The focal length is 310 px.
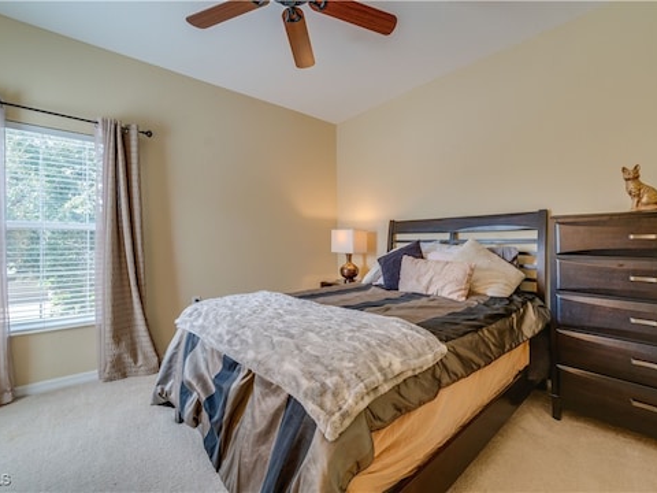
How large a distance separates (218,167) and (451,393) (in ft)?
9.86

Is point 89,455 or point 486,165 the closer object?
point 89,455

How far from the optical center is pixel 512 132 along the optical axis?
2399 millimetres

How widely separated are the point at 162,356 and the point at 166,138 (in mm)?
1980

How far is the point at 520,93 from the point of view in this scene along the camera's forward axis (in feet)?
7.69

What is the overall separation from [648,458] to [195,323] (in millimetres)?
2447

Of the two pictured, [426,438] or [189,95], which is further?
[189,95]

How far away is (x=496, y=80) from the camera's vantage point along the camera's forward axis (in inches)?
98.3

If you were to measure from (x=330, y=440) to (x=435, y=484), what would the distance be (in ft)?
2.04

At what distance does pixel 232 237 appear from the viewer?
11.3 ft

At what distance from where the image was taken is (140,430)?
1.97m

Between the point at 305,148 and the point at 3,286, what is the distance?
2.87 m

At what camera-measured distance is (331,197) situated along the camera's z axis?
421 cm

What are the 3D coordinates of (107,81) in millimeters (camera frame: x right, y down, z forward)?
(-1787, -1362, 2855)

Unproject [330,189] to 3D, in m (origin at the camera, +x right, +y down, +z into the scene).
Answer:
(0.06, -0.75, 4.19)

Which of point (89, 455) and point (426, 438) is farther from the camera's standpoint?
point (89, 455)

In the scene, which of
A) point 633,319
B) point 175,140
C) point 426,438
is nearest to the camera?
point 426,438

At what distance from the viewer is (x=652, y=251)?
4.52ft

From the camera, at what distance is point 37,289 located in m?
2.66

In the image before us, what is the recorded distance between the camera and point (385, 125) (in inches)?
139

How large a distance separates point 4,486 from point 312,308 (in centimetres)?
156

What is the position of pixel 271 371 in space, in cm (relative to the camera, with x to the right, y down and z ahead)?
(-18, 43, 110)

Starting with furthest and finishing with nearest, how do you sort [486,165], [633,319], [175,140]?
[175,140] → [486,165] → [633,319]
